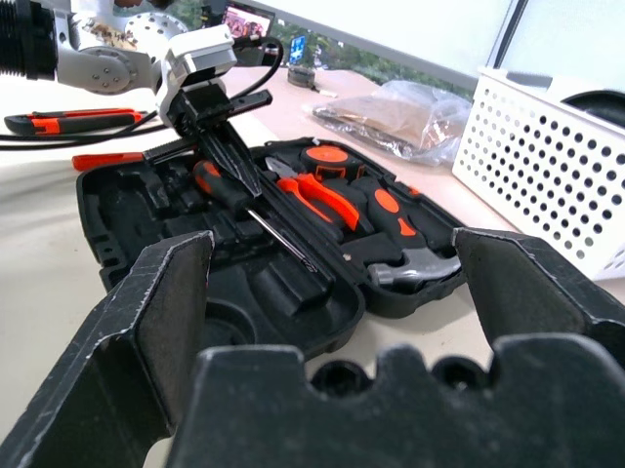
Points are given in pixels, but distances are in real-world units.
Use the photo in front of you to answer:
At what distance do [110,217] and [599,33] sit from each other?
795 mm

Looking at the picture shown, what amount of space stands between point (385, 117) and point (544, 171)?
0.800 ft

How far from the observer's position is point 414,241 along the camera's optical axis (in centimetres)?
31.8

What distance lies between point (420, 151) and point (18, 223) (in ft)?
1.428

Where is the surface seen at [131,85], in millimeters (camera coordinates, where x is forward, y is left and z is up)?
(336, 156, 128)

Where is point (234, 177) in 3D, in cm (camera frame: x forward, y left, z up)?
(32.8, 6.3, 4.5)

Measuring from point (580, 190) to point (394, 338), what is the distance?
23.3 centimetres

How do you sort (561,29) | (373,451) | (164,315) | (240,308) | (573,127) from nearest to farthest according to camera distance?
1. (373,451)
2. (164,315)
3. (240,308)
4. (573,127)
5. (561,29)

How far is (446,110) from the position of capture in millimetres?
589

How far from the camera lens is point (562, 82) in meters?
0.483

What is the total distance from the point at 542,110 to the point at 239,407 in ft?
1.428

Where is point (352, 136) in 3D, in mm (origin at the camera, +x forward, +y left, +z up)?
(556, -62, 138)

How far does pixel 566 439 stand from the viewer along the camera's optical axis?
39mm

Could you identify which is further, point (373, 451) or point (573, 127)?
point (573, 127)

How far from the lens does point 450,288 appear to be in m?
0.278

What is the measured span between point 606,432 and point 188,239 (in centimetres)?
7.6

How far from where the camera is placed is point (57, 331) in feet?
0.733

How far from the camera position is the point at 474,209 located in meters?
0.435

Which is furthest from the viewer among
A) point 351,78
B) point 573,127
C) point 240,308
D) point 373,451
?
point 351,78

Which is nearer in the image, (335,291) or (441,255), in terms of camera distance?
(335,291)

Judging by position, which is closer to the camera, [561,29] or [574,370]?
[574,370]

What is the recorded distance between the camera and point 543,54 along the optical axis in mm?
719

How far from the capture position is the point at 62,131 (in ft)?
1.395
